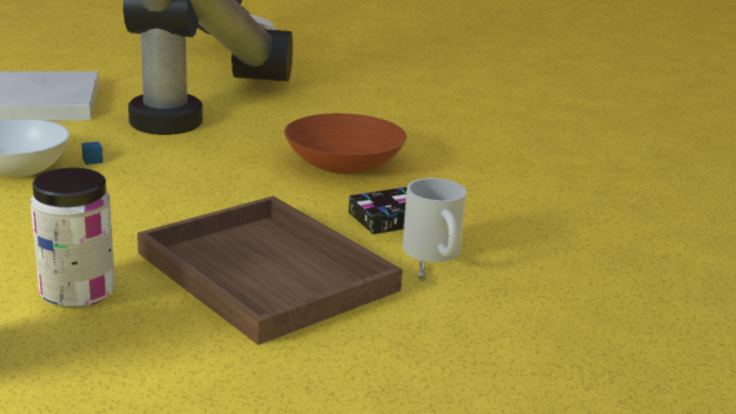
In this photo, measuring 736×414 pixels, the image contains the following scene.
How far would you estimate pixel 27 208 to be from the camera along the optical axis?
1.194 meters

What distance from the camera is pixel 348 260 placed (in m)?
1.101

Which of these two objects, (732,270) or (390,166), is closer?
(732,270)

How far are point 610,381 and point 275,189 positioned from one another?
0.545 meters

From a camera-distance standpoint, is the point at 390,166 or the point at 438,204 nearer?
the point at 438,204

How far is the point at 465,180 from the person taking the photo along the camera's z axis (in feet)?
4.447

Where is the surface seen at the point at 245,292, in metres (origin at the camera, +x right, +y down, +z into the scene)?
(-0.129, 0.091, 1.027)

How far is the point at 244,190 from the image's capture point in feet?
4.205

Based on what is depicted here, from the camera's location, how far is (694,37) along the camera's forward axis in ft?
7.262

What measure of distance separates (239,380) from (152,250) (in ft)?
0.811

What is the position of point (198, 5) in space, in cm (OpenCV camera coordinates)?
(-24.8, -29.6, 142.4)

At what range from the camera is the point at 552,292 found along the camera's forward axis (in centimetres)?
107.1

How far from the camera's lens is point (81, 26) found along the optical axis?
202.0cm

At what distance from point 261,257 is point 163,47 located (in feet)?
1.538

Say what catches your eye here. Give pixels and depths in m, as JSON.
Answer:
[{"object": "box", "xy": [380, 209], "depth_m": 1.188}, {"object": "cube", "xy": [92, 153], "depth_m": 1.330}, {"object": "bowl", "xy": [16, 142], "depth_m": 1.343}]

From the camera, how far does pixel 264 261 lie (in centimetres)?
109.4

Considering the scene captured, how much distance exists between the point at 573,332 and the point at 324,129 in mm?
573
